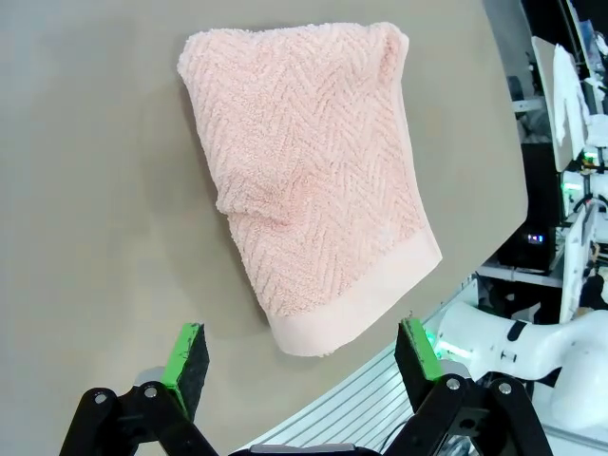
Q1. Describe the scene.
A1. A folded, pale pink towel with a zigzag texture lies on a smooth beige table. Two black gripper fingers with green pads reach in from the bottom edge. At the right, beyond the table, there is a white robot arm and some cluttered equipment.

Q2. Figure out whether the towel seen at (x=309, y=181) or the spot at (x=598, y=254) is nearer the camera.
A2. The towel seen at (x=309, y=181), I think.

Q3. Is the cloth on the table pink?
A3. Yes, the cloth is a pale pink.

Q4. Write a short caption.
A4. A folded pink towel lies on a beige tabletop in front of a robot gripper.

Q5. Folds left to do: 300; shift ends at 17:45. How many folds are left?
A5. There are 300 folds left to do.

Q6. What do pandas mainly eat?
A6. Giant pandas mainly eat bamboo.

